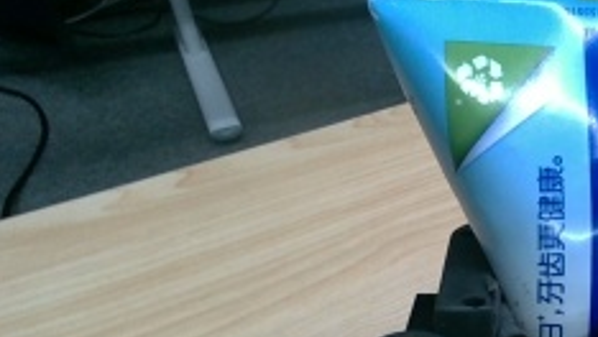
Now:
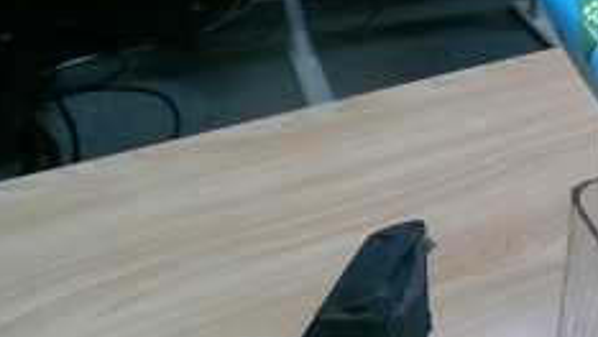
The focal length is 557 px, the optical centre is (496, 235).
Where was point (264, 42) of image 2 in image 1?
[149, 33]
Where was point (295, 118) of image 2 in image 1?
[122, 197]
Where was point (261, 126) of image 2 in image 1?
[78, 209]
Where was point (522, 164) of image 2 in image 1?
[388, 248]
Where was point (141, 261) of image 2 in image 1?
out of view
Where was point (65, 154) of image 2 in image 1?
out of view
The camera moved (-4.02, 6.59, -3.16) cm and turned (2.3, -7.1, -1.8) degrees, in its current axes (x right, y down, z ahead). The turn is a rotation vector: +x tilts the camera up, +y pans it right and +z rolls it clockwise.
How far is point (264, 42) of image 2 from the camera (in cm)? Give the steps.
Match in image 1: (149, 33)
Lens distortion: small
Without the rotation = (149, 33) rotated by (-2.3, 7.1, 1.8) degrees = (248, 61)
Disparity in y = 61 - 42 = 19 px
Pixels from centre = 61 - 235 = -174 px
Depth = (focal length * move down - pixels from centre * move ahead) / disparity = (557 * 6.59 - (-174) * (-3.16)) / 19 = (3670.63 - 549.84) / 19 = 3120.79 / 19 = 164.3 cm
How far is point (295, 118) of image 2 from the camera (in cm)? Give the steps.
Match in image 1: (122, 197)
Lens distortion: small
Without the rotation = (122, 197) rotated by (-2.3, 7.1, 1.8) degrees = (216, 211)
Disparity in y = 211 - 118 = 93 px
Pixels from centre = 211 - 235 = -24 px
Depth = (focal length * move down - pixels from centre * move ahead) / disparity = (557 * 6.59 - (-24) * (-3.16)) / 93 = (3670.63 - 75.84) / 93 = 3594.79 / 93 = 38.7 cm
